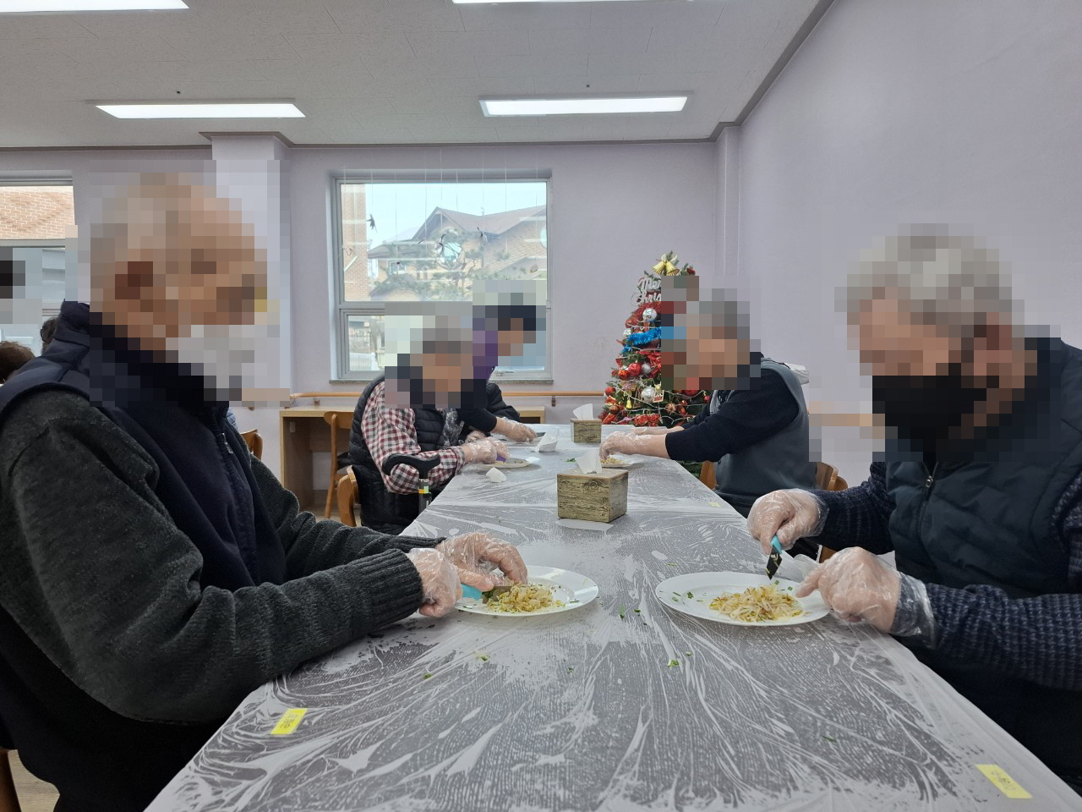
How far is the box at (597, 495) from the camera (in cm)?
146.4
